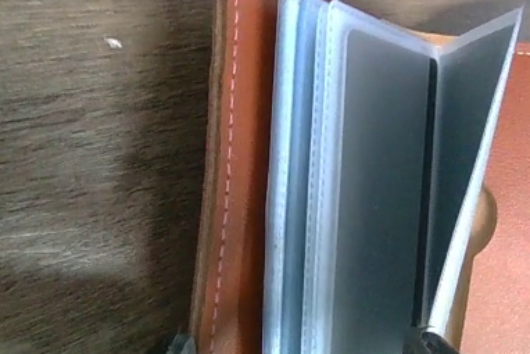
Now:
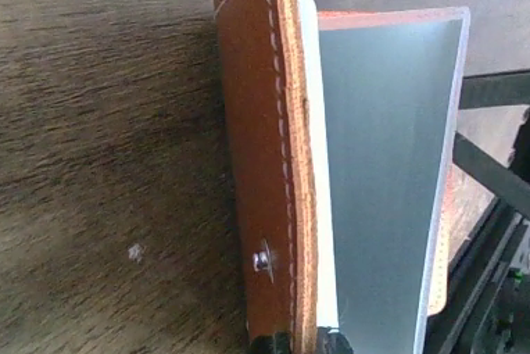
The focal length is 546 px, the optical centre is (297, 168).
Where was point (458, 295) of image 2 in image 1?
out of view
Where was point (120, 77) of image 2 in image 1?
hidden
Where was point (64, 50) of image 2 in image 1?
hidden
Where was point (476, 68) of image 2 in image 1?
out of view
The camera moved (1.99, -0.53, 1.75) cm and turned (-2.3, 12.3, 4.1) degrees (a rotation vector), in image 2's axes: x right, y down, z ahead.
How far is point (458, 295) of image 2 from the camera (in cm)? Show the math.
Same point in image 1: out of view, so can't triangulate
Estimated depth ≈ 35.9 cm
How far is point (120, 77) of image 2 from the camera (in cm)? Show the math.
Same point in image 1: hidden, so can't triangulate
Estimated depth ≈ 12.1 cm
